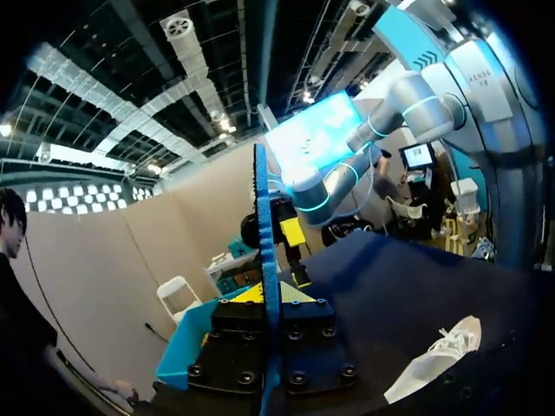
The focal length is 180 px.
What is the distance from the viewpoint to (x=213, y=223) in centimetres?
242.9

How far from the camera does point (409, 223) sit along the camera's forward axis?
6.285 ft

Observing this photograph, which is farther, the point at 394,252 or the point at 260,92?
the point at 260,92

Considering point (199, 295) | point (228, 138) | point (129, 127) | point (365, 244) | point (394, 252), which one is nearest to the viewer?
point (394, 252)

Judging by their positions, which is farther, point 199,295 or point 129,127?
point 129,127

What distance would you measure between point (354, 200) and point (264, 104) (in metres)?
5.165

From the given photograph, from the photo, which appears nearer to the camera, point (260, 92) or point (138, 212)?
point (138, 212)

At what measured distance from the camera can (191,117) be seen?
4821 mm

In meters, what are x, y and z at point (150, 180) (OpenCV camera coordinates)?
(-5.154, -1.313, 6.207)

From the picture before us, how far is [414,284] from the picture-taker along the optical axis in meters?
0.397

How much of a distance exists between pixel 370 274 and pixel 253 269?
1.578 metres

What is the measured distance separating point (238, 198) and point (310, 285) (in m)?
1.828

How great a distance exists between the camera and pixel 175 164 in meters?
6.048

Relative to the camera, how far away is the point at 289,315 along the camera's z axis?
0.247 ft

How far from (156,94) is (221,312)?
4.689 metres

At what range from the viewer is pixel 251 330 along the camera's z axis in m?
0.071

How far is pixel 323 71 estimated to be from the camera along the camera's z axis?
15.104 ft

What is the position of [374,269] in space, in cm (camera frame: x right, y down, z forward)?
(36.8, 21.2, 59.3)

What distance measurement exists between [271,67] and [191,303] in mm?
5840

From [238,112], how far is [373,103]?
4.970 meters

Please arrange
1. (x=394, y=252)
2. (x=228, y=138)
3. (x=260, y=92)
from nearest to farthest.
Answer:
(x=394, y=252) < (x=260, y=92) < (x=228, y=138)

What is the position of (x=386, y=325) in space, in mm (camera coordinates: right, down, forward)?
(278, 284, 334)

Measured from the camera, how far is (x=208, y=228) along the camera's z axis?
2444 millimetres
